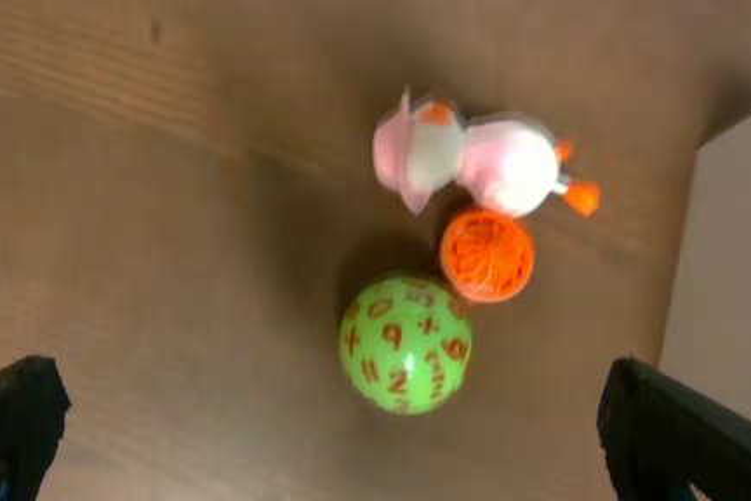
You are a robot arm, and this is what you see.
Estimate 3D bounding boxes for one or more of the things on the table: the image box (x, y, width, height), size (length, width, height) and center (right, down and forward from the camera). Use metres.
white and pink toy: [374, 92, 226, 125]; [0.124, 0.073, 0.049]; [0.060, -0.044, 0.334] m

